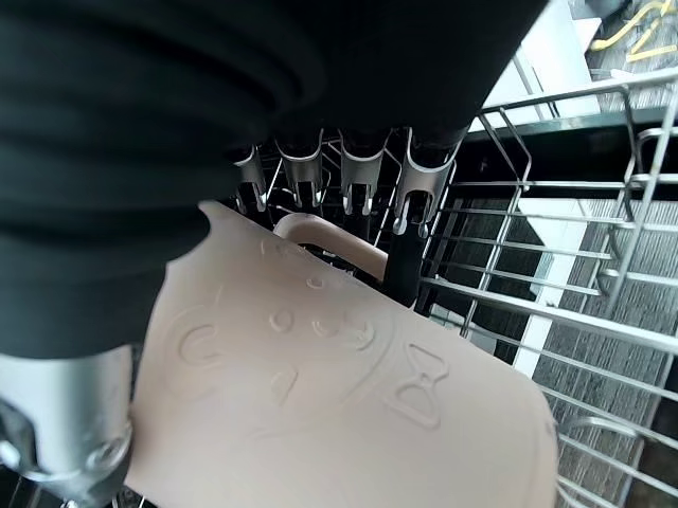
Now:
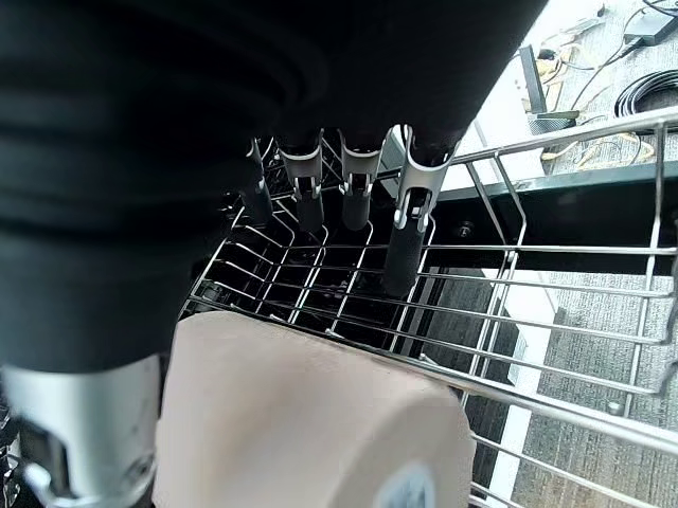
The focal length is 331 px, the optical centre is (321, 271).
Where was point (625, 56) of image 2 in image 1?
out of view
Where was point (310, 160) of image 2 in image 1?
on the gripper
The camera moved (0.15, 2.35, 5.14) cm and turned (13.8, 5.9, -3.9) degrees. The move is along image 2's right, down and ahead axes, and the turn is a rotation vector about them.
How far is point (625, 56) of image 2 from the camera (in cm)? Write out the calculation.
Match in image 1: out of view, so can't triangulate
Depth: about 74.2 cm
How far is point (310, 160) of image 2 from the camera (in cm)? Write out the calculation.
Match in image 1: it moves with the camera, so can't triangulate
Depth: about 14.1 cm
